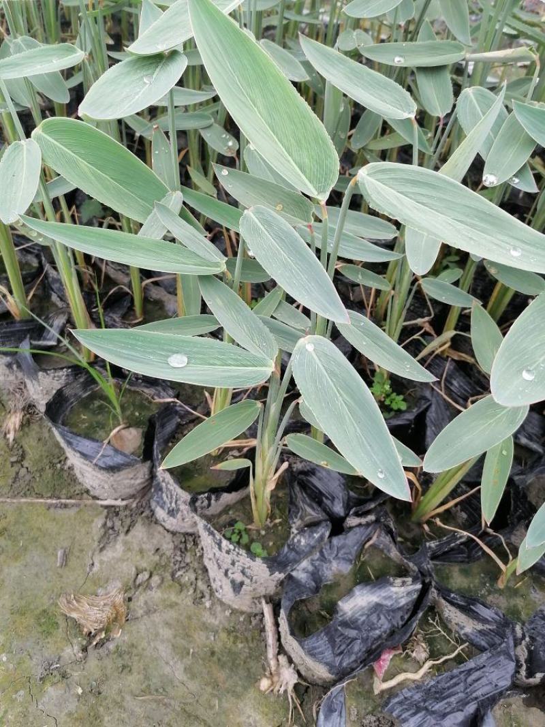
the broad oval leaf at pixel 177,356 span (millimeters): 213
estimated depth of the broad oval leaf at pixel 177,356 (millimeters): 698
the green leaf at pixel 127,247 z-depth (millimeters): 722
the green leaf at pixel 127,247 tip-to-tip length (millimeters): 227
